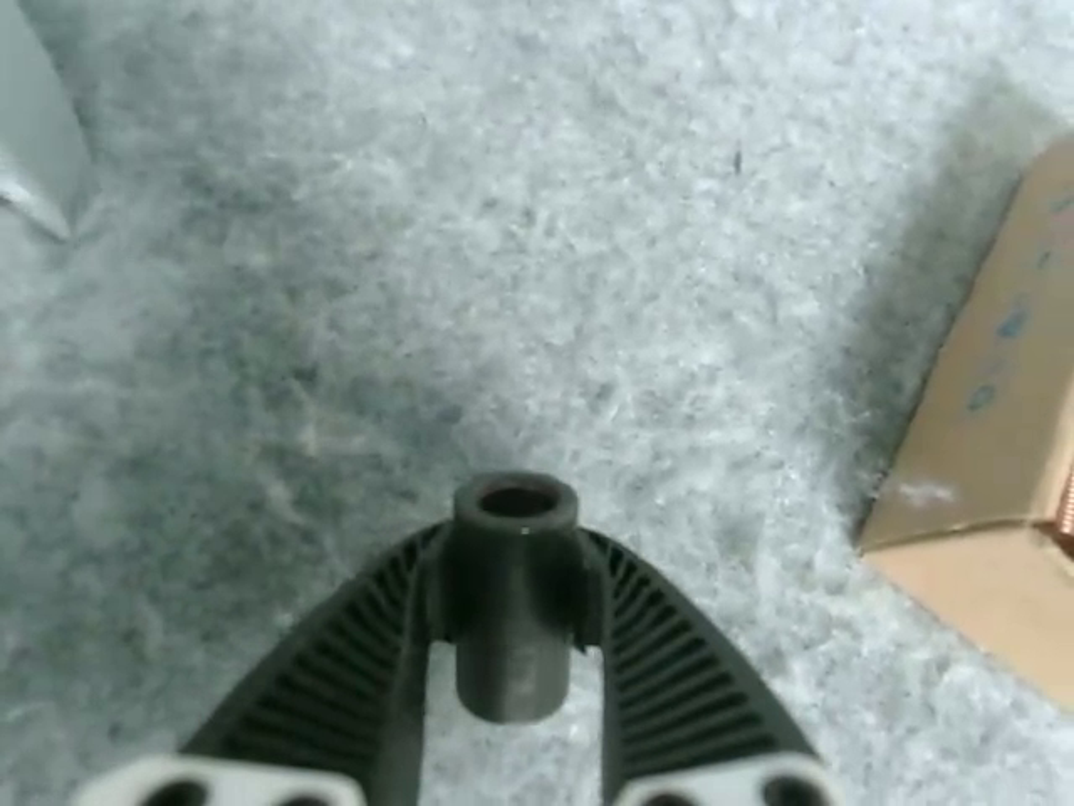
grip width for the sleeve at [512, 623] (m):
0.025
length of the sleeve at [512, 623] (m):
0.039
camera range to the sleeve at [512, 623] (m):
0.113
